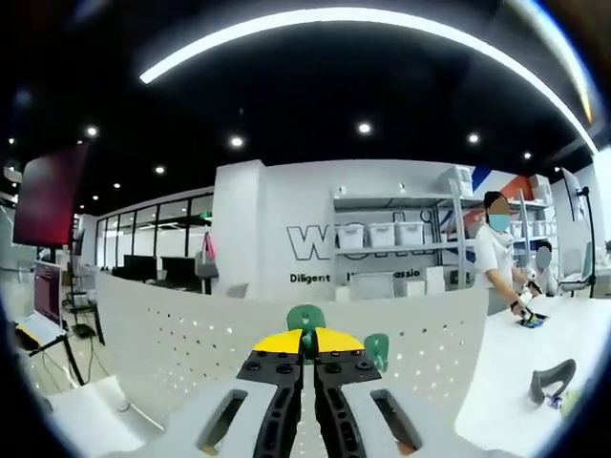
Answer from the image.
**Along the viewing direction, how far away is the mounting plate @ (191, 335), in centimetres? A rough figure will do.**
20cm, roughly.

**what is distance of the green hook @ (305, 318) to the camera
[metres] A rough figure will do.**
It's 0.12m away.

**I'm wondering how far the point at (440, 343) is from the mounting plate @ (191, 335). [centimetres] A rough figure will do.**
Roughly 29cm.

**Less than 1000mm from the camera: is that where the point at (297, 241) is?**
No

